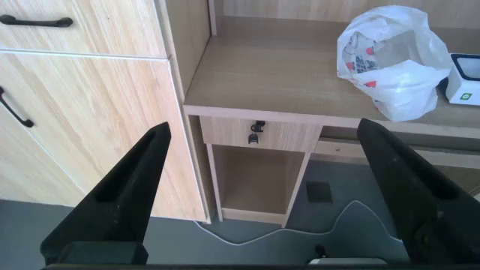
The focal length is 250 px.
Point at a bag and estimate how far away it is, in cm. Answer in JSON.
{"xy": [394, 71], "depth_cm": 44.3}
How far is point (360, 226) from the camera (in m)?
0.938
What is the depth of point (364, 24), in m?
0.579
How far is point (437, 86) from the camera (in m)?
0.539
